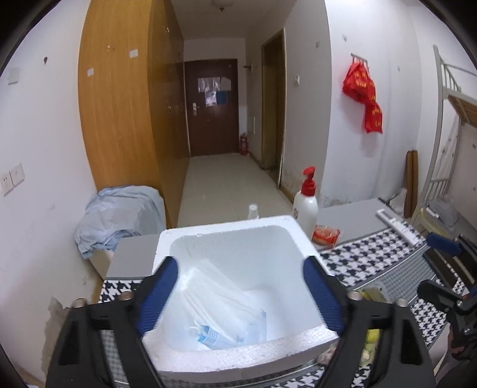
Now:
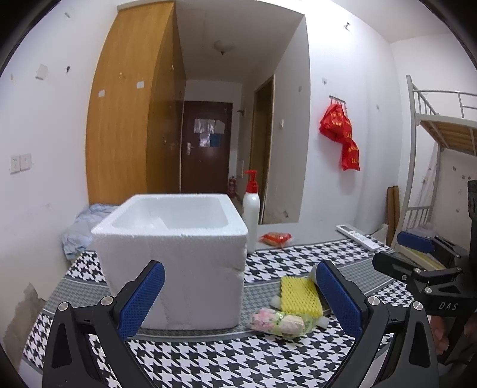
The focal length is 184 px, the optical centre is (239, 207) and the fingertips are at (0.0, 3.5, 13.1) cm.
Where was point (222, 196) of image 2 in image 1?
[287, 220]
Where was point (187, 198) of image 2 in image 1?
[241, 230]
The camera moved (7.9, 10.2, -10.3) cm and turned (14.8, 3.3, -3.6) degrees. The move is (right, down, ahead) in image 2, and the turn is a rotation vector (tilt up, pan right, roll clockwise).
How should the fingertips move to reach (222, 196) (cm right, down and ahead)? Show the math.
Match in image 1: (287, 220)
Lens distortion: small
Corrected for the turn = (287, 220) rotated by (-14.8, -3.3, 3.6) degrees = (276, 272)
Parallax in y = 272 - 196 = 76 px
Pixels from centre = 272 - 207 = 65 px
Depth = (focal length * move down - pixels from centre * move ahead) / parallax = (184 * 10.2 - 65 * (-10.3)) / 76 = (1876.8 - (-669.5)) / 76 = 2546.3 / 76 = 33.5 cm
Right of the camera = (x - centre x) * depth / focal length = (222 - 239) * 33.5 / 184 = -3.1 cm
Down from the camera = (y - centre y) * depth / focal length = (196 - 207) * 33.5 / 184 = -2.0 cm
From the fingertips = (right, down, depth) - fingertips = (-3.1, -2.0, 33.5) - (0.0, 3.5, 13.1) = (-3.1, -5.5, 20.4) cm
Is that point where the fingertips would close? no
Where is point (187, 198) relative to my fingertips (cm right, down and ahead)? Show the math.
Match in image 1: (241, 230)
Lens distortion: small
Corrected for the turn = (241, 230) rotated by (-14.8, -3.3, 3.6) degrees = (227, 281)
Parallax in y = 281 - 198 = 83 px
Pixels from centre = 281 - 207 = 74 px
Depth = (focal length * move down - pixels from centre * move ahead) / parallax = (184 * 10.2 - 74 * (-10.3)) / 83 = (1876.8 - (-762.2)) / 83 = 2639 / 83 = 31.8 cm
Right of the camera: about -9.4 cm
Down from the camera: about -1.7 cm
From the fingertips = (right, down, depth) - fingertips = (-9.4, -1.7, 31.8) - (0.0, 3.5, 13.1) = (-9.4, -5.2, 18.7) cm
Is that point where the fingertips would close? no
